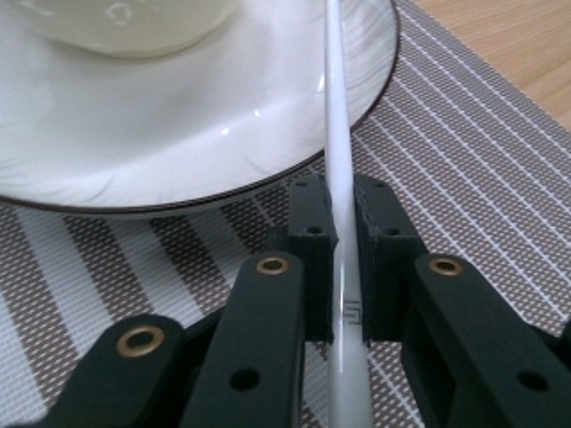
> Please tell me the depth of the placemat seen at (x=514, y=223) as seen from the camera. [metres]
0.141 m
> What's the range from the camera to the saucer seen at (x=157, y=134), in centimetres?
14.2 cm
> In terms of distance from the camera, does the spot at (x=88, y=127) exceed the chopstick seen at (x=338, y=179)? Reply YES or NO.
YES
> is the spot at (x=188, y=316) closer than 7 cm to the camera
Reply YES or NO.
NO
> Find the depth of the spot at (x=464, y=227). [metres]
0.139 m
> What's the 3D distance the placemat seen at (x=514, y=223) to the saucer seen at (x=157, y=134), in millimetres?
137 mm
